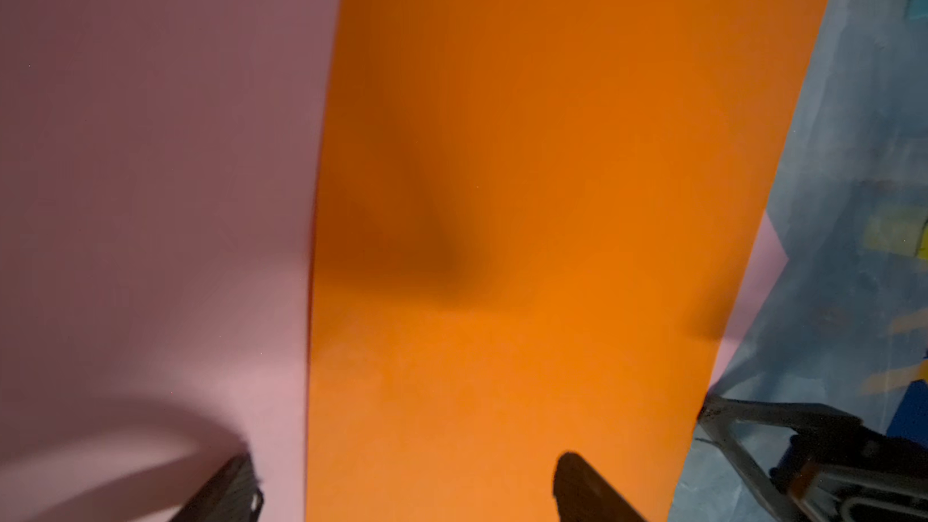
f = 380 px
To point straight at the bright orange paper at column 569, row 72, the robot's hand shifts in its camera picture up.
Centering the tool tip on the bright orange paper at column 569, row 72 calls for a sideways translation of 4.5 centimeters to the right.
The bright orange paper at column 569, row 72 lies ahead of the gripper tips, along the gripper axis, by 5.5 centimeters.
